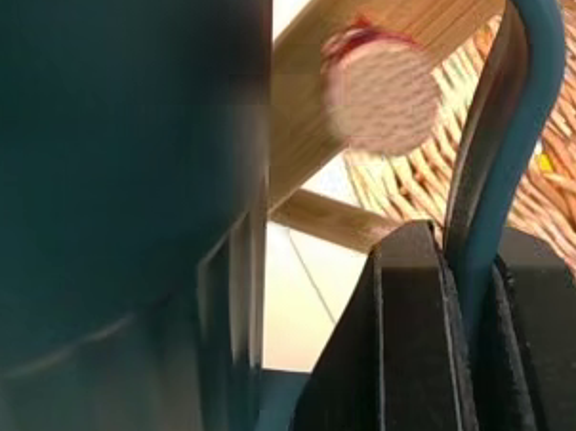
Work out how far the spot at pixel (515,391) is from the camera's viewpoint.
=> ~6.6 centimetres
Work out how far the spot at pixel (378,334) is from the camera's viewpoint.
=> ~6.9 centimetres
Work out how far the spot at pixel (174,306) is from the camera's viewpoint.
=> ~8.1 centimetres
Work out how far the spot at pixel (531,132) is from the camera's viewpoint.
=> ~7.0 centimetres
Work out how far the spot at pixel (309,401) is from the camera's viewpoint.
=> ~6.7 centimetres
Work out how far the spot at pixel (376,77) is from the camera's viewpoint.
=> ~11.5 centimetres
